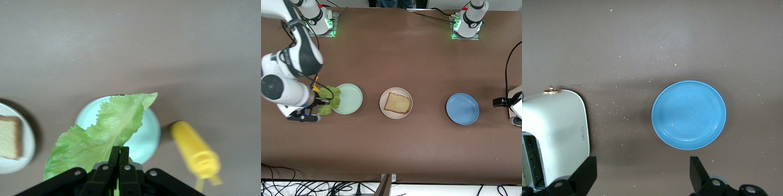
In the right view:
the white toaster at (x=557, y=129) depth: 32.7 cm
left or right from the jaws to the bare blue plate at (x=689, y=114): Right
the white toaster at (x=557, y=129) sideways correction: 19.2 cm left
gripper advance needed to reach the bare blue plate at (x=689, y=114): 27.9 cm
